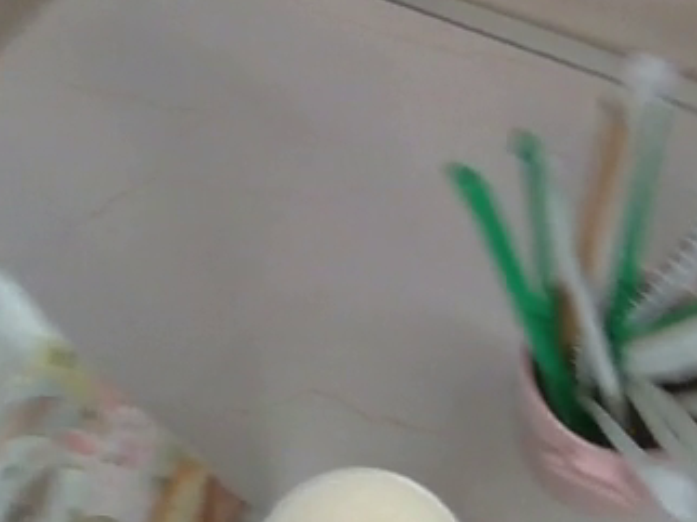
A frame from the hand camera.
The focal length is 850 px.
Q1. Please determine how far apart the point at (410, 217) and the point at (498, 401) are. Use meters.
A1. 0.137

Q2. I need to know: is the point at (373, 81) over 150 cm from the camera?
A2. Nope.

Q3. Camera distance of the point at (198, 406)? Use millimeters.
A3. 526

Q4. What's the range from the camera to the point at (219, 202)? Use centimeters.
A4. 59.5

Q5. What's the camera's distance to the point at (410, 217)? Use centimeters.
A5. 56.6

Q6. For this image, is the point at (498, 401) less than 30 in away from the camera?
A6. Yep.

